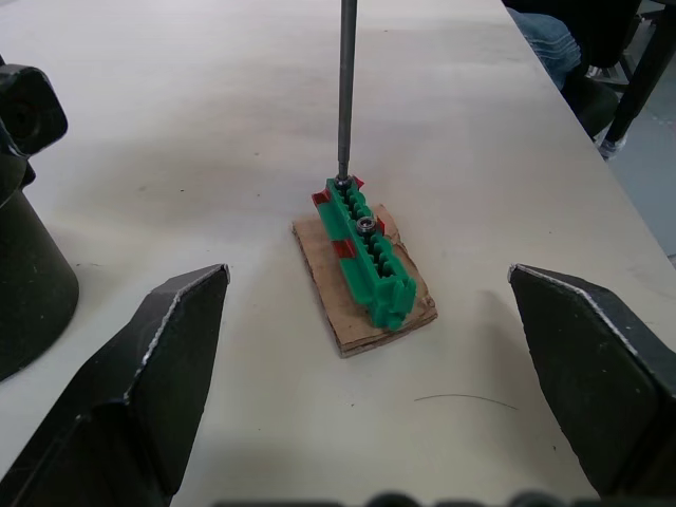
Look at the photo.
The range from the camera to the small green-and-tan block near (368,254) is 101 mm.
From the lens, the spot at pixel (433,421) is about 85 mm away.
Along the camera's viewing axis, the spot at pixel (231,326) is 102 mm out.
Of the spot at pixel (451,306) and the spot at pixel (445,136), the more remote from the camera is the spot at pixel (445,136).
From the lens, the spot at pixel (124,231) is about 126 mm away.
From the look of it, the spot at pixel (362,216) is 108 mm from the camera.
